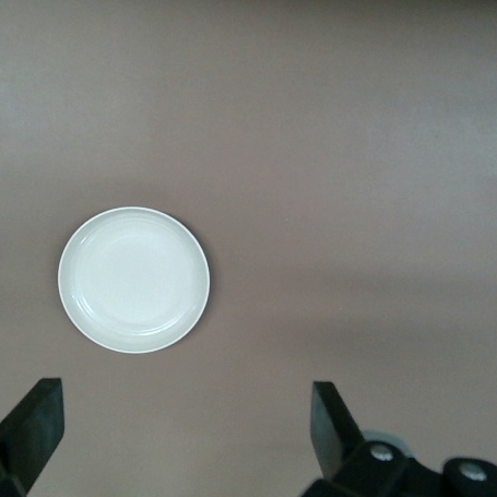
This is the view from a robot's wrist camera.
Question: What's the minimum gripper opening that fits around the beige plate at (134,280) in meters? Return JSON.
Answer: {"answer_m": 0.200}

